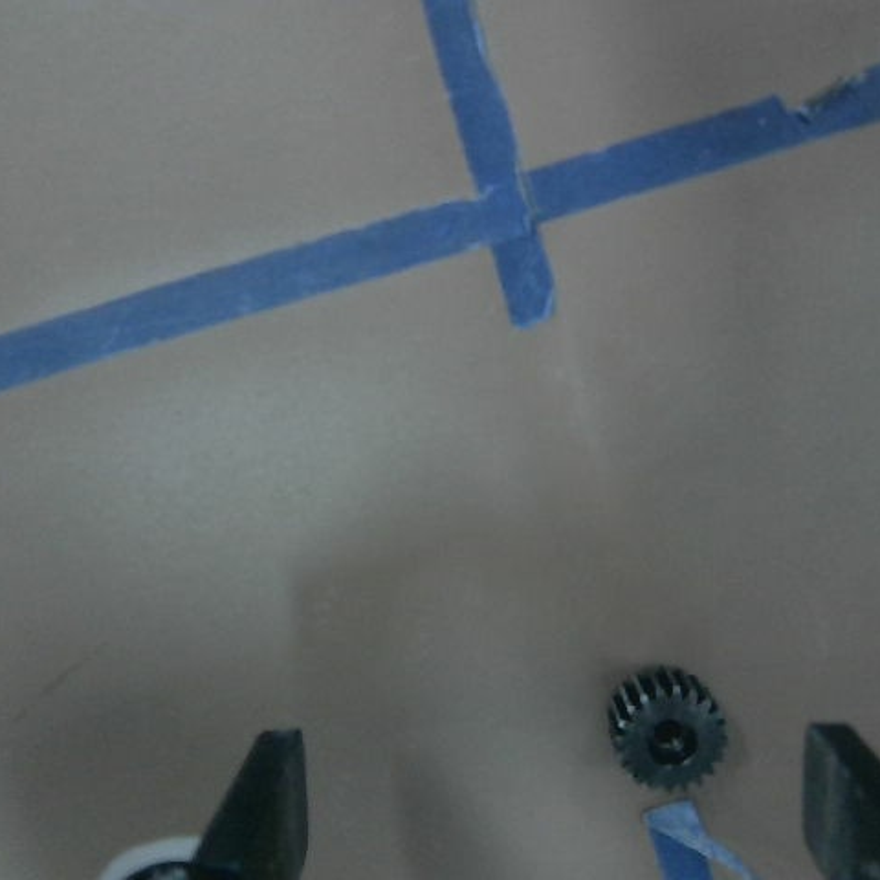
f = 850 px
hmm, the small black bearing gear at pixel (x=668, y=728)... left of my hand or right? right
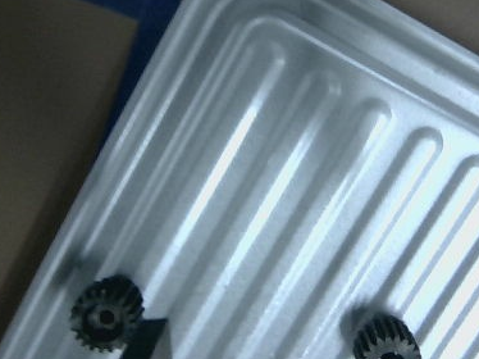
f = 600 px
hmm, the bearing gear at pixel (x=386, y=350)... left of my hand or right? right
